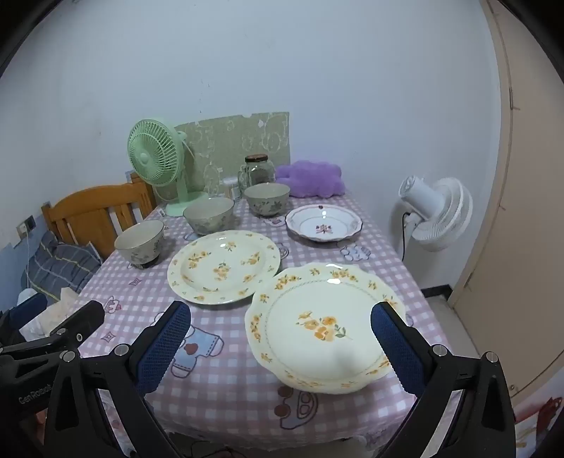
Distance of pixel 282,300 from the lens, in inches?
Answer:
12.4
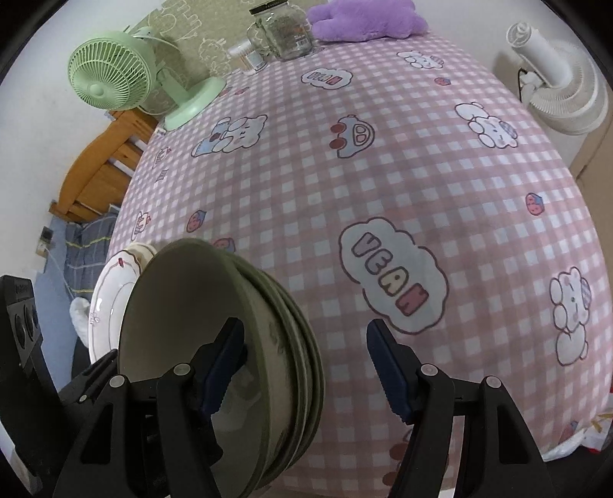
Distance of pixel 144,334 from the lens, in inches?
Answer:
4.9
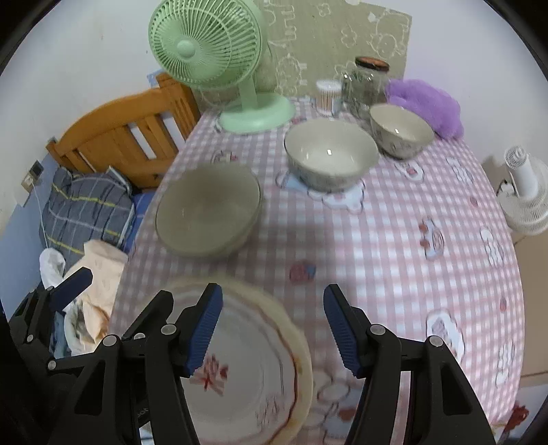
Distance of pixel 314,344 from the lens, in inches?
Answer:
8.0
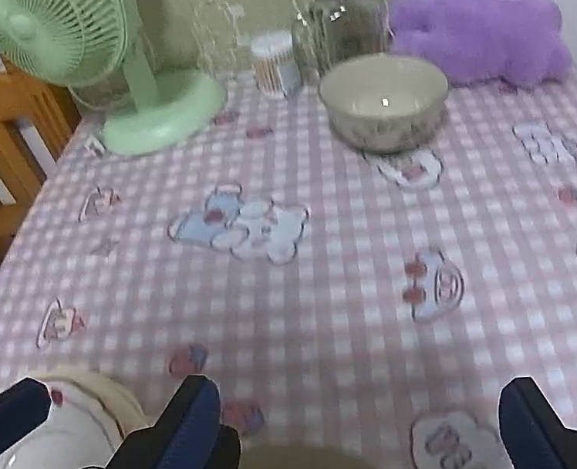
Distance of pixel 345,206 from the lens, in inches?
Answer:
17.0
